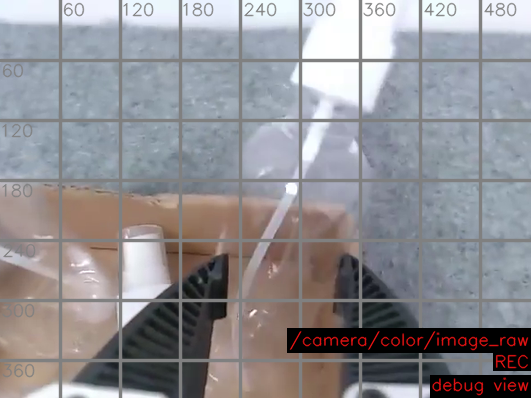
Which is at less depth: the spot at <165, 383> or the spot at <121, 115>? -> The spot at <165, 383>
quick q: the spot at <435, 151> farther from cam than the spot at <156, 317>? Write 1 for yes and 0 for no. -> 1
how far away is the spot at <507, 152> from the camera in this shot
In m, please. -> 0.259 m
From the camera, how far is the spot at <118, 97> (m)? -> 0.308 m
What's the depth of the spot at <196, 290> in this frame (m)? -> 0.116 m
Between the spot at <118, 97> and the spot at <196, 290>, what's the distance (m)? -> 0.235 m
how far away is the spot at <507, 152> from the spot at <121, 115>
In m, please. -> 0.267 m
